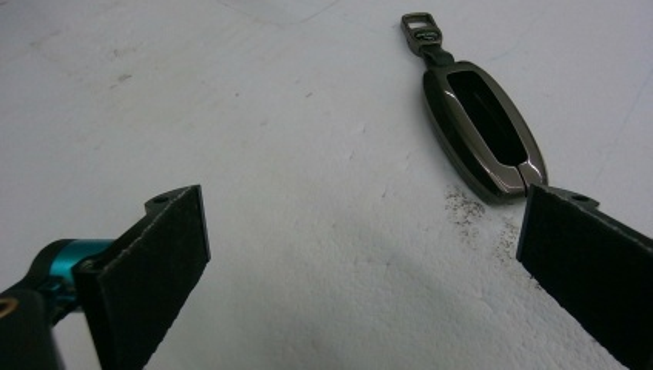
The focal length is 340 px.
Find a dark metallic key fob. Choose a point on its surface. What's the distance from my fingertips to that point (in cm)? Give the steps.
Where the fingertips would meet: pixel (352, 204), depth ~ 11.2 cm
Dark metallic key fob: pixel (484, 134), depth ~ 15.4 cm
Ahead = object depth - fingertip depth = 15.4 - 11.2 = 4.2 cm
Right of the fingertips ~ 6.4 cm
Down from the fingertips ~ -2.9 cm
Straight-line distance = sqrt(ahead**2 + right**2 + down**2) = sqrt(4.2**2 + 6.4**2 + (-2.9)**2) = 8.2 cm
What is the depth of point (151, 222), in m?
0.070
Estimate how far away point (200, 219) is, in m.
0.090
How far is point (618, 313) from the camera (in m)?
0.067
